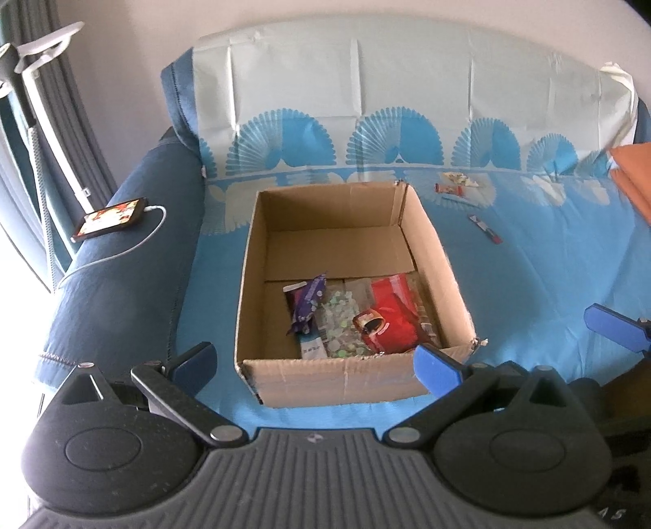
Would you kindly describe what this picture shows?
An open cardboard box holding several colourful packets sits on a sofa draped with a blue and white patterned cover, with a phone on the armrest and black gripper parts with blue pads in the foreground.
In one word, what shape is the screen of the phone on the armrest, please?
Rectangular
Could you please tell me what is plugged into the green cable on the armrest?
A phone, but the cable is white.
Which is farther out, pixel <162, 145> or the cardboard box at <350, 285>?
It would be pixel <162, 145>.
